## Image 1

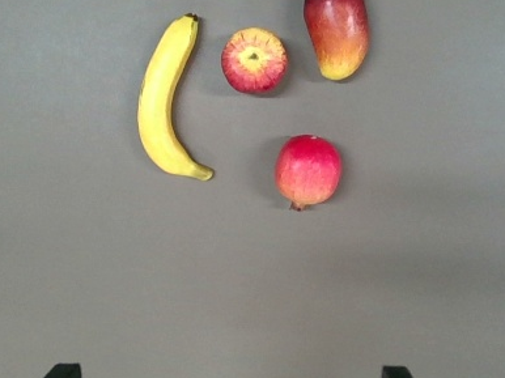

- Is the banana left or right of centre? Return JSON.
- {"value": "left"}
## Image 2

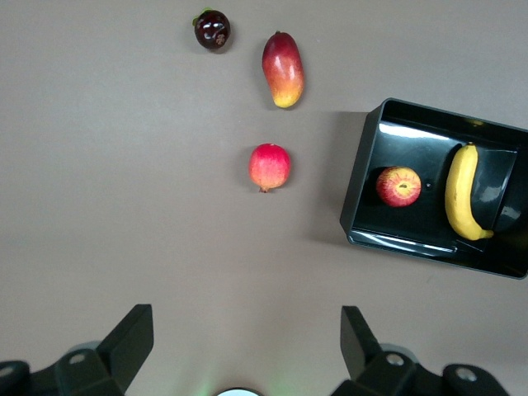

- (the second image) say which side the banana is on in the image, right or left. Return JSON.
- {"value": "right"}
